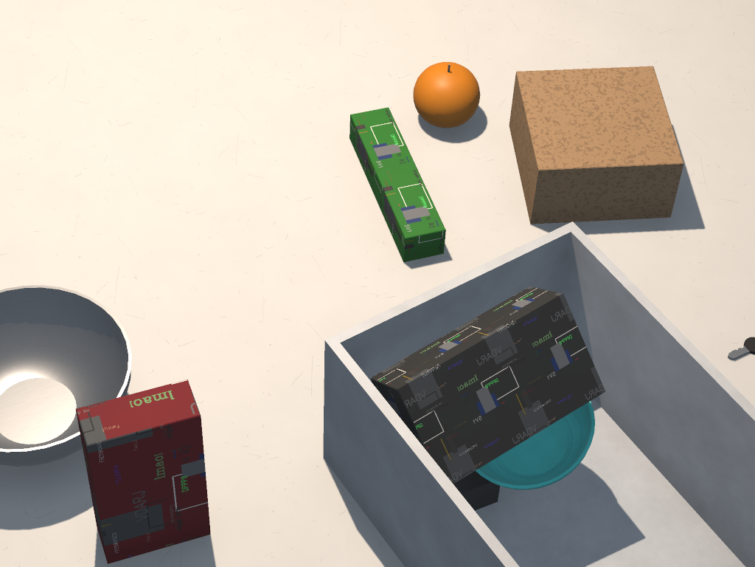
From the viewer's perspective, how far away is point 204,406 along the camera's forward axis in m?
1.50

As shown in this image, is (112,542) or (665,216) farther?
(665,216)

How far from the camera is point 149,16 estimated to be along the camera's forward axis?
186.6 cm

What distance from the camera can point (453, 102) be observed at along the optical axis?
1.71 meters

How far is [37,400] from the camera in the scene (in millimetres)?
1495

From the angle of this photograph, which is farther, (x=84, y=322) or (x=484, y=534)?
(x=84, y=322)

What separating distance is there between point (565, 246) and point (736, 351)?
23.8 centimetres

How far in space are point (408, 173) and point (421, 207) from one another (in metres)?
0.05

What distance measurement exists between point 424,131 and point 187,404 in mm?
574

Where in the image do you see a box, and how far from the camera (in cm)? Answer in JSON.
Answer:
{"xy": [493, 381], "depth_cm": 132.0}

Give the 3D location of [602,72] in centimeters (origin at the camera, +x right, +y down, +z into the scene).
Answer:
(23.8, -22.3, 170.8)

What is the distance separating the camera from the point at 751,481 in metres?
1.34

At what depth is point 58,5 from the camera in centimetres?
187.4

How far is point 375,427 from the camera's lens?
4.330 ft

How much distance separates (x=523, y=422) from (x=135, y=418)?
12.48 inches

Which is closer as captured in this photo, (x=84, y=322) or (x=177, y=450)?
(x=177, y=450)

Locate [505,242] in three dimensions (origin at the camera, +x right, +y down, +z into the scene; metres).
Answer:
(0.131, -0.042, 1.651)

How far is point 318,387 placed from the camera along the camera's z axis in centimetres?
152.1
